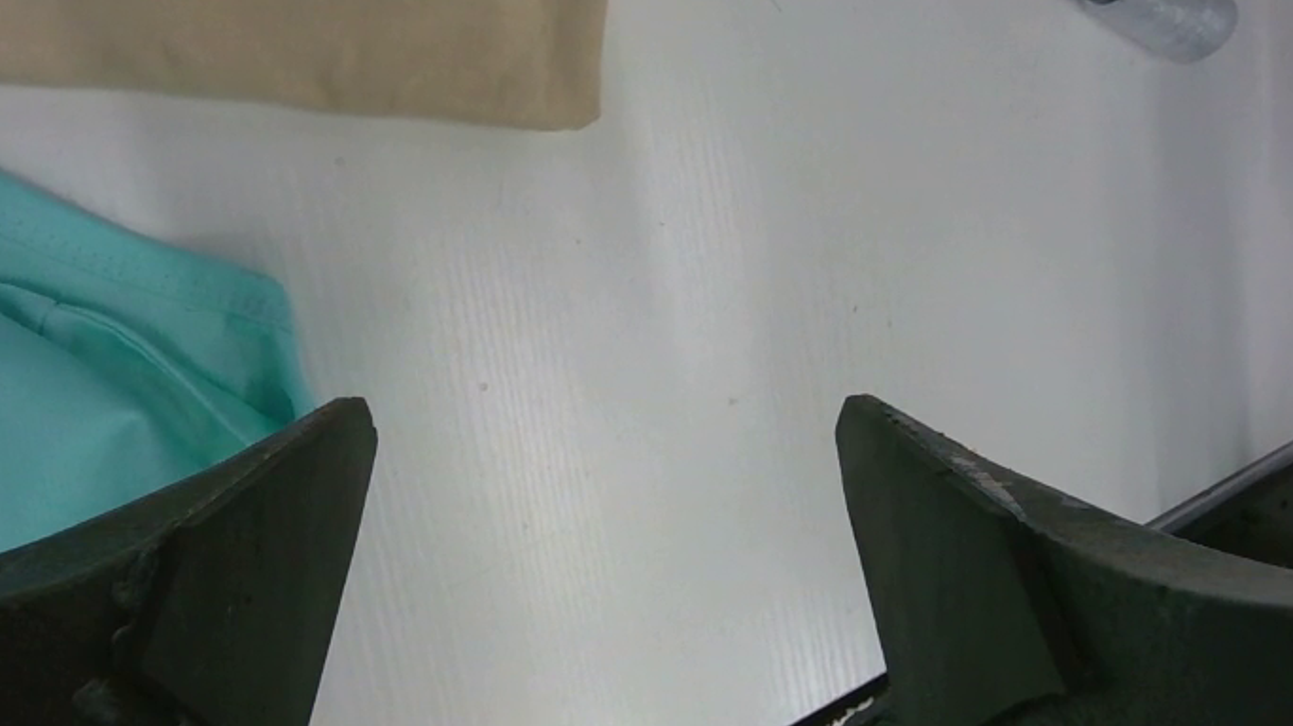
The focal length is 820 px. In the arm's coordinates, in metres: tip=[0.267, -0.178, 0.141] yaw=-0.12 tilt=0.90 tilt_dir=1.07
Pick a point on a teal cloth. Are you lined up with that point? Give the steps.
Teal cloth: pixel (48, 360)
Where the gripper would land if lowered straight down: (437, 344)
Error right in the image ≈ -0.104 m
Error up in the image ≈ 0.004 m
Image right, in the arm's axes = (cos(yaw), sin(yaw)) = (cos(-0.12), sin(-0.12)) = (0.993, -0.120)
Image up, in the arm's axes = (-sin(yaw), cos(yaw)) = (0.120, 0.993)
Move = error right * image right + error up * image up = -0.104 * (0.993, -0.120) + 0.004 * (0.120, 0.993) = (-0.103, 0.016) m
Goal = tip + move = (0.267, -0.178) + (-0.103, 0.016) = (0.164, -0.162) m
Distance to move = sqrt((-0.103)^2 + 0.016^2) = 0.104 m
Lined up (within 0.02 m)? 0.104 >= 0.02, so no
